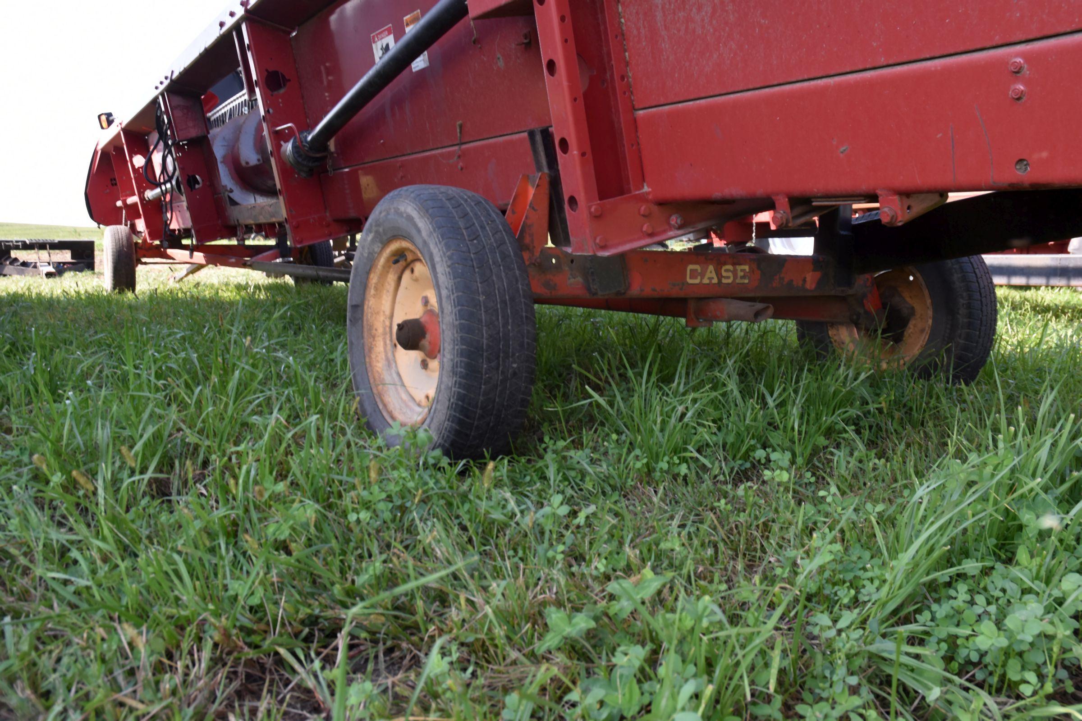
Physically, the rear wheel rim near (381, 322) is about 0.46 meters in length.
The longest side of the rubber tire near (463, 313) is approximately 0.59 meters.
Between the rear wheel rim near (381, 322) and the rubber tire near (463, 313), the one that comes first in depth is the rubber tire.
